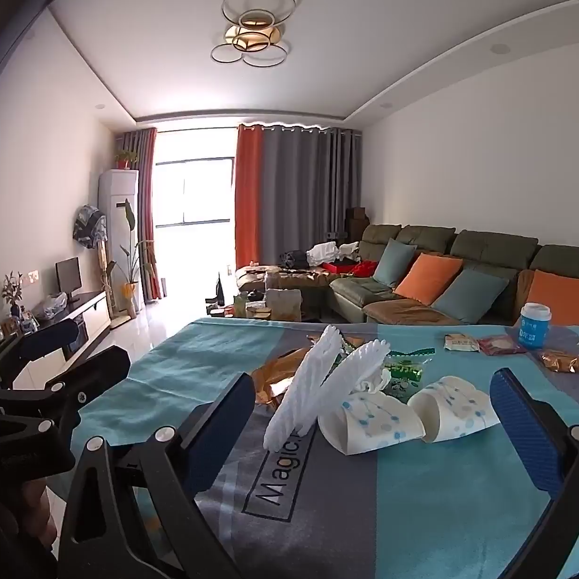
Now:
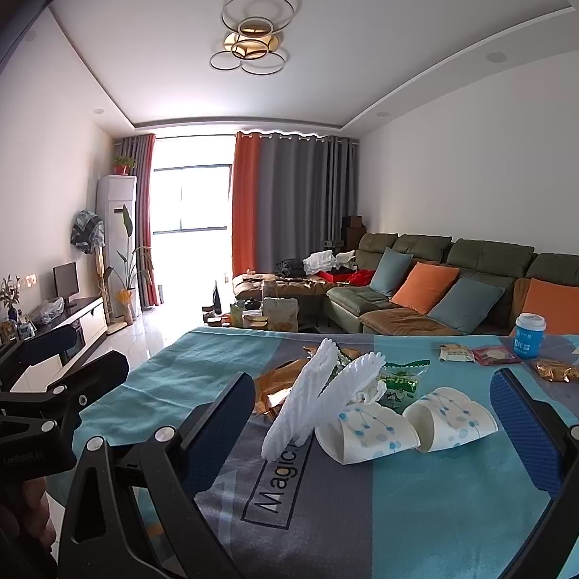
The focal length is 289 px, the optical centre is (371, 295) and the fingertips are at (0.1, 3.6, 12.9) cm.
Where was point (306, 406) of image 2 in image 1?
[309, 395]
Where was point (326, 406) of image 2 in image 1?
[329, 395]
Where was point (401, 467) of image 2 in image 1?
[406, 457]
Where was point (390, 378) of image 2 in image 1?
[395, 367]
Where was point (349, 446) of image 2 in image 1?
[353, 436]
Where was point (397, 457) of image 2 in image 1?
[401, 447]
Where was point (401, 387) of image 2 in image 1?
[405, 376]
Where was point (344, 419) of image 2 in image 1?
[348, 408]
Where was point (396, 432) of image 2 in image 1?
[400, 421]
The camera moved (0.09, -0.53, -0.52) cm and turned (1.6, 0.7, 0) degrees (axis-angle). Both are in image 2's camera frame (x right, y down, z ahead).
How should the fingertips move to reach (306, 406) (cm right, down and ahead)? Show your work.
Match in image 1: (309, 395)
Lens distortion: small
With the camera's turn undone = (309, 395) rotated by (-1.6, -0.7, 0) degrees = (305, 404)
Parallax in y = 404 − 406 = -2 px, too small to triangulate
Depth ≈ 23.4 cm
Right of the camera ≈ -5.7 cm
Down from the camera ≈ 9.6 cm
From the fingertips = (right, down, depth) − fingertips = (-5.7, 9.6, 23.4) − (0.1, 3.6, 12.9) = (-5.8, 6.0, 10.5) cm
Between the fingers? no
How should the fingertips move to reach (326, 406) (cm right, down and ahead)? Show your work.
Match in image 1: (329, 395)
Lens distortion: small
With the camera's turn undone = (329, 395) rotated by (-1.6, -0.7, 0) degrees = (325, 404)
Parallax in y = 404 − 406 = -2 px, too small to triangulate
Depth ≈ 24.1 cm
Right of the camera ≈ -4.0 cm
Down from the camera ≈ 9.9 cm
From the fingertips = (right, down, depth) − fingertips = (-4.0, 9.9, 24.1) − (0.1, 3.6, 12.9) = (-4.1, 6.3, 11.2) cm
Between the fingers? no
